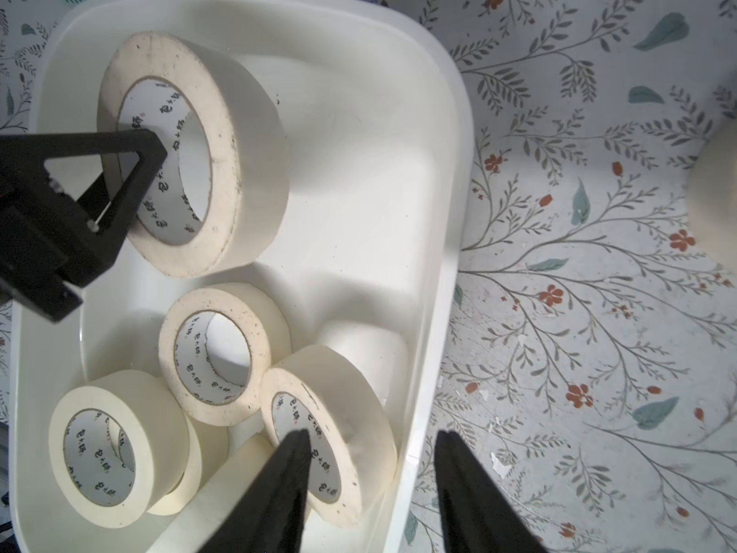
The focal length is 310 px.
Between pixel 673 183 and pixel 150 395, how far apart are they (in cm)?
43.9

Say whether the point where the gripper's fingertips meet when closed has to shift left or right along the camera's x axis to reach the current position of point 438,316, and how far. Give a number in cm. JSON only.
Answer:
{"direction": "right", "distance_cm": 3.6}

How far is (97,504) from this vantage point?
0.889ft

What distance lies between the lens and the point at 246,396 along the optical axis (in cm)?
26.9

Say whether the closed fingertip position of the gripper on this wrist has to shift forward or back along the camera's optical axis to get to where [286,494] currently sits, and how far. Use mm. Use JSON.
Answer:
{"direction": "back", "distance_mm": 20}

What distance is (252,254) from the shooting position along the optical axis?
183 millimetres

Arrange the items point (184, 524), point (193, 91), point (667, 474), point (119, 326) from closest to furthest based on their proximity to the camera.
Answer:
point (193, 91), point (184, 524), point (667, 474), point (119, 326)

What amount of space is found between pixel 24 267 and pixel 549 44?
0.33 metres

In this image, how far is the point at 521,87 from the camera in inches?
9.15

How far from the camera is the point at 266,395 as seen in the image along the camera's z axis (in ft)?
0.81

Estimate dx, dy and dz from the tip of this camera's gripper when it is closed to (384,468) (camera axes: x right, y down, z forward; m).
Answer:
(0.007, 0.064, 0.102)

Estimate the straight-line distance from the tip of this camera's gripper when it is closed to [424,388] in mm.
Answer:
85

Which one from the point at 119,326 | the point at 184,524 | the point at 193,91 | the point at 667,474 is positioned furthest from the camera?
the point at 119,326

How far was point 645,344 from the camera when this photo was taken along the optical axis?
0.23m

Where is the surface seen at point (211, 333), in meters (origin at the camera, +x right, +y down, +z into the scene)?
(-0.159, 0.053, 0.318)

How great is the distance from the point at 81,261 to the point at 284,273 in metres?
0.15

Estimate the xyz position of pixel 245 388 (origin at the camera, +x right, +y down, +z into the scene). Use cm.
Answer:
(-10.5, 8.9, 26.9)

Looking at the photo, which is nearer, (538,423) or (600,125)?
(600,125)

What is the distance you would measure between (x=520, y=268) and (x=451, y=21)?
0.19 metres

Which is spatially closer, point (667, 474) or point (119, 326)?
point (667, 474)

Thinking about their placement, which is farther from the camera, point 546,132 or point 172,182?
point 546,132

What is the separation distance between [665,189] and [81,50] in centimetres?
46.0

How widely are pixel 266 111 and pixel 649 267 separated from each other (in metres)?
0.28

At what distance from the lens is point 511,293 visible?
0.25 meters

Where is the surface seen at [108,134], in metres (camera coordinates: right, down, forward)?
(-0.140, -0.071, 0.169)

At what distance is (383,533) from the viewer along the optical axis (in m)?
0.20

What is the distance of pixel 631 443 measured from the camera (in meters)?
0.23
